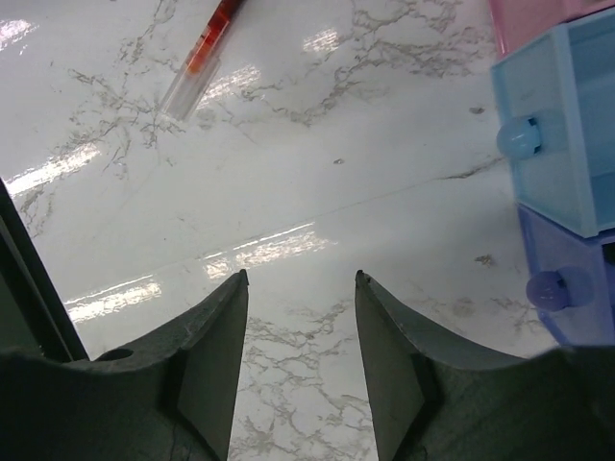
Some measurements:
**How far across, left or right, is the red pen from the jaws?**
Left: 2.3 inches.

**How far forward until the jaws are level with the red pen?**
Approximately 5.3 inches.

